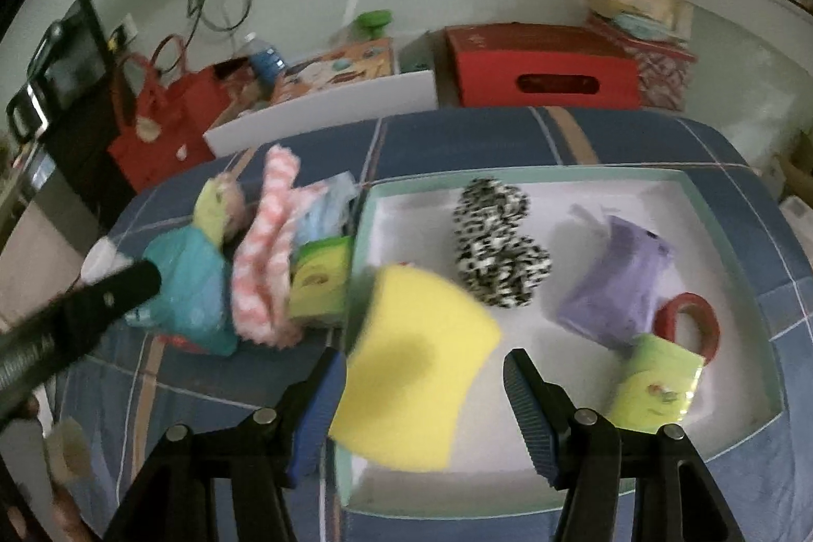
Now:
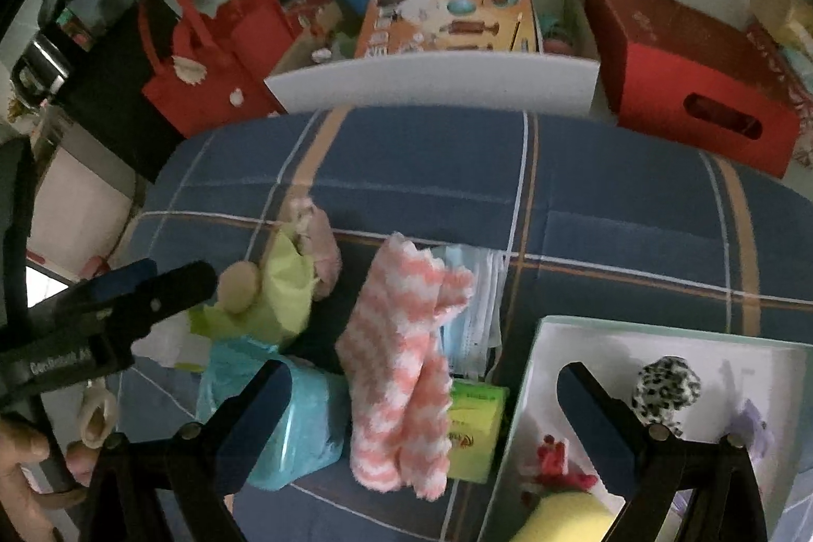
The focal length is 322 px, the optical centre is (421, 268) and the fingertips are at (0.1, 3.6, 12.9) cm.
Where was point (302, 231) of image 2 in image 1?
[222, 190]
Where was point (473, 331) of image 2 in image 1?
[331, 220]
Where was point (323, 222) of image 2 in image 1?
[236, 186]
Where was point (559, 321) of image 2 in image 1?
[388, 190]
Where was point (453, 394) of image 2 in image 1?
[311, 249]
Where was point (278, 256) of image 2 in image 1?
[204, 201]
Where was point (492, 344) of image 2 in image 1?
[344, 222]
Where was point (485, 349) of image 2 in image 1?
[339, 227]
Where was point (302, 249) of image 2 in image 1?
[220, 199]
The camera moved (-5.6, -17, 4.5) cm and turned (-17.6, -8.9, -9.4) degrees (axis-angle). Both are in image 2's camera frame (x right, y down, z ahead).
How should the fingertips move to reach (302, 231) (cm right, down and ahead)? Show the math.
Match in image 1: (222, 190)
Lens distortion: too large to triangulate
Depth ≈ 22.1 cm
Right of the camera ≈ -8.6 cm
Down from the camera ≈ -2.7 cm
Offset = (right, down, depth) - fingertips = (-8.6, -2.7, 22.1) - (0.1, 3.6, 12.9) = (-8.7, -6.3, 9.2) cm
Would the fingertips close on that exact spot? no
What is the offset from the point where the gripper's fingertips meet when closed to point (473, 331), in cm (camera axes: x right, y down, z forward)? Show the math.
Match in image 1: (331, 220)
Lens distortion: small
Corrected for the turn = (331, 220) rotated by (17.6, 8.9, 9.4) degrees = (395, 102)
Shift in y = 102 - 331 = -229 px
Pixels from centre = 102 - 268 = -166 px
Depth = (focal length · move down - pixels from centre · move ahead) / shift = (322 · (-17) - (-166) · 4.5) / (-229) = (-5474 - (-747)) / (-229) = -4727 / (-229) = 20.6 cm
Right of the camera = (x - centre x) · depth / focal length = (473 - 421) · 20.6 / 322 = 3.3 cm
Down from the camera = (y - centre y) · depth / focal length = (331 - 268) · 20.6 / 322 = 4.0 cm
Offset = (right, down, depth) - fingertips = (3.3, 4.0, 20.6) - (0.1, 3.6, 12.9) = (3.2, 0.4, 7.7) cm
Would the fingertips close on that exact spot? no
